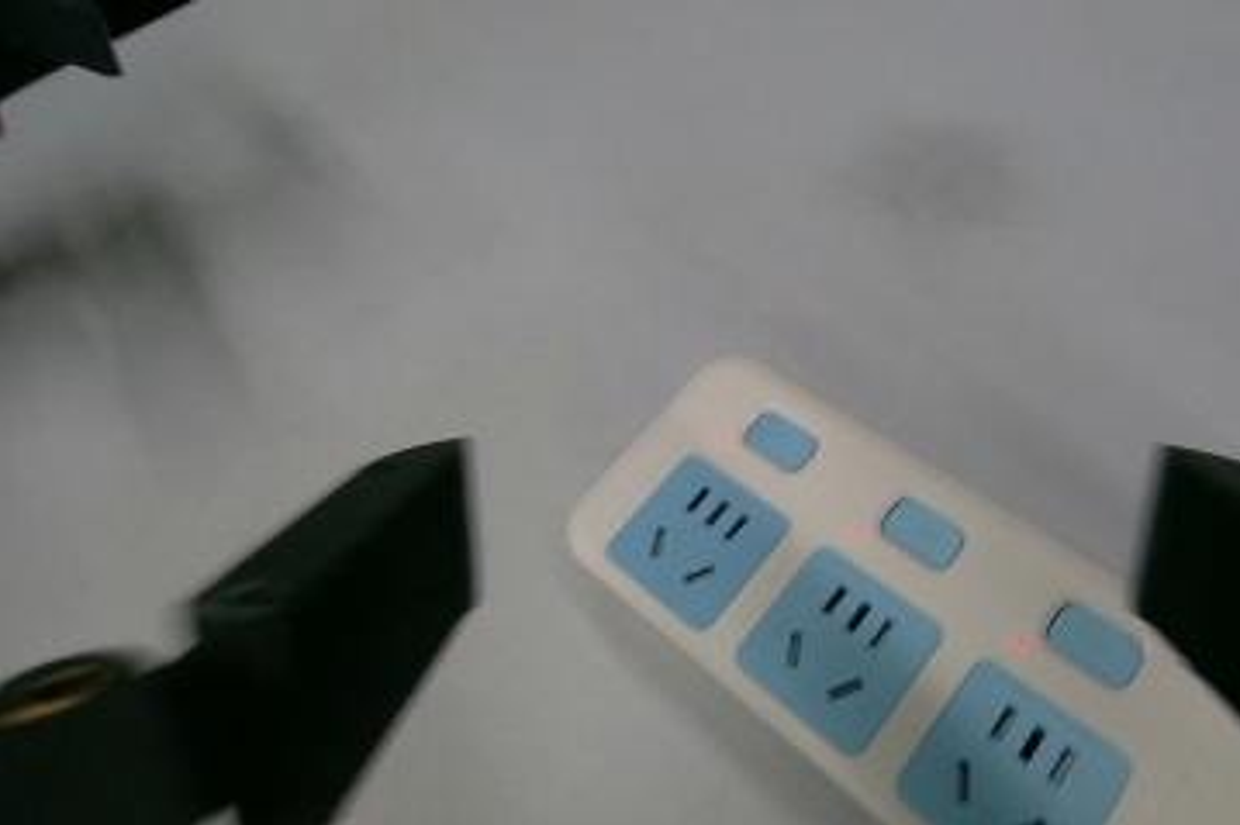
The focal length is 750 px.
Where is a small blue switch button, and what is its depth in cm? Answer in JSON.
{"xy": [1093, 643], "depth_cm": 15.3}
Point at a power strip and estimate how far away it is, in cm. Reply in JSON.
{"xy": [920, 636], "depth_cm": 16.0}
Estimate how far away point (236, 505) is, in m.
0.25
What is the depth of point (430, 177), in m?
0.31
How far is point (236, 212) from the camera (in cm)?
32.8
